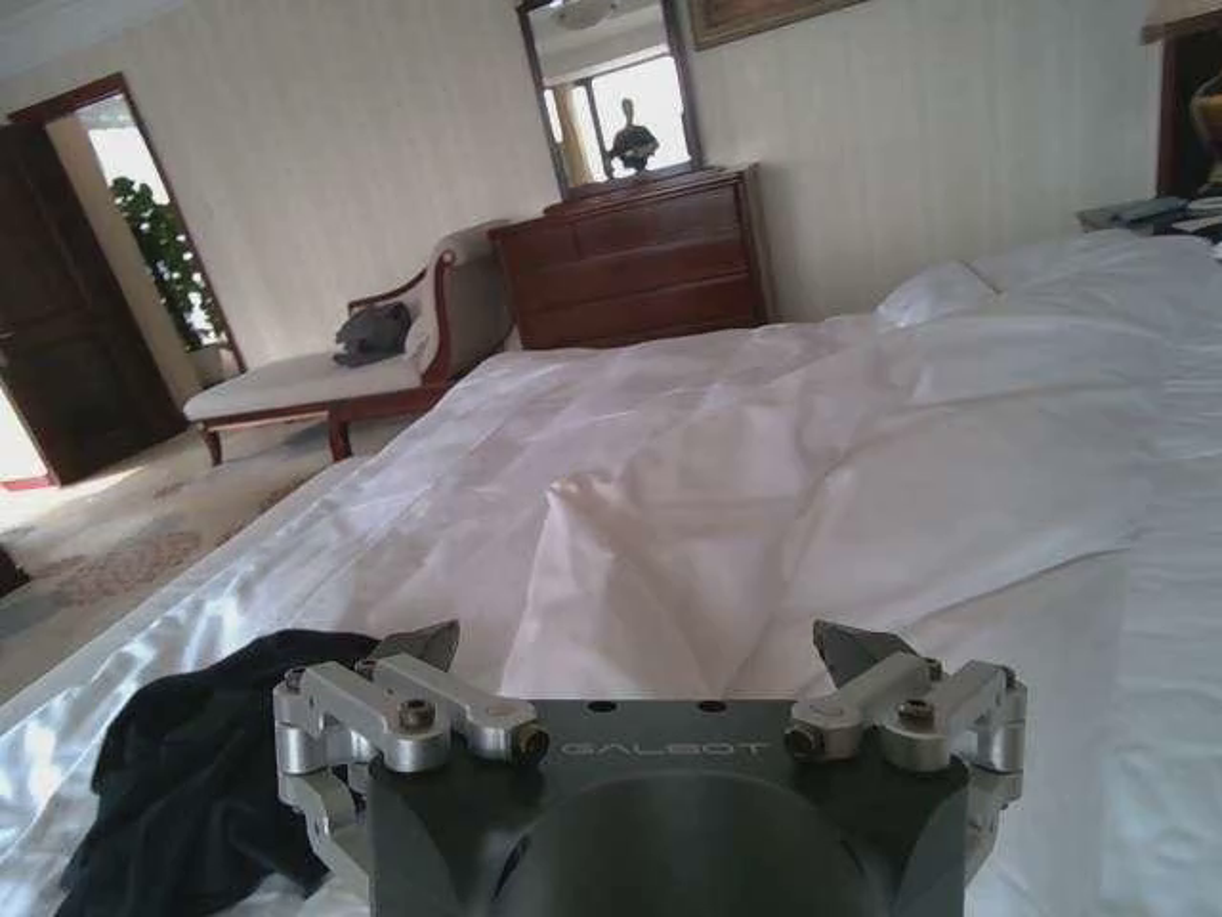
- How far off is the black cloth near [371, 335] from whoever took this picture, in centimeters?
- Roughly 368.3 centimeters
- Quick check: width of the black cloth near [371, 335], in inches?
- Roughly 14.9 inches
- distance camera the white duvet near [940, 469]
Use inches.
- Roughly 23.4 inches
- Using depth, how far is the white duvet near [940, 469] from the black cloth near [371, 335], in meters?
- Roughly 3.453 meters
